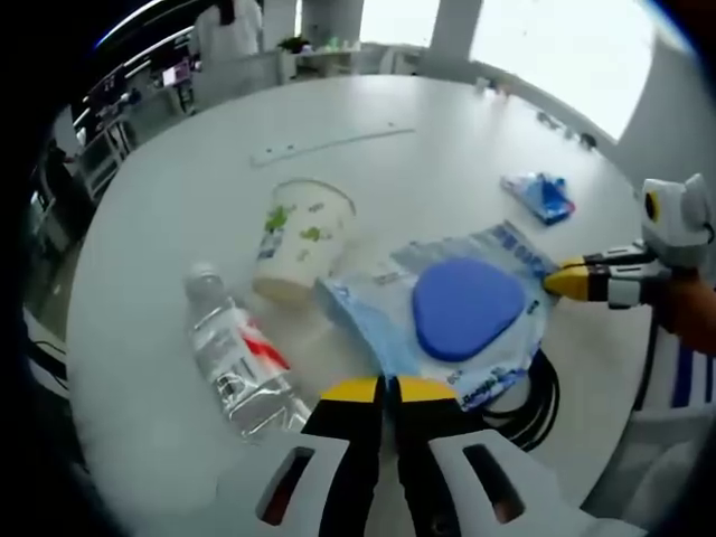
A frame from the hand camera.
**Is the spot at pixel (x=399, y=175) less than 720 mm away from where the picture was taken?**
Yes

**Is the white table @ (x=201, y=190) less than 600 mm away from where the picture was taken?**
Yes

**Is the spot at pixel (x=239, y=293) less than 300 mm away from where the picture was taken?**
Yes

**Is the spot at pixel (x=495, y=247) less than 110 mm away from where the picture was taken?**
No

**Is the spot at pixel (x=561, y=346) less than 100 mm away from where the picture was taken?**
No

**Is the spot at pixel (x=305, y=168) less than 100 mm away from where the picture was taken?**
No

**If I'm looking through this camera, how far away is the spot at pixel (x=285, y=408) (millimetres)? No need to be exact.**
100 mm

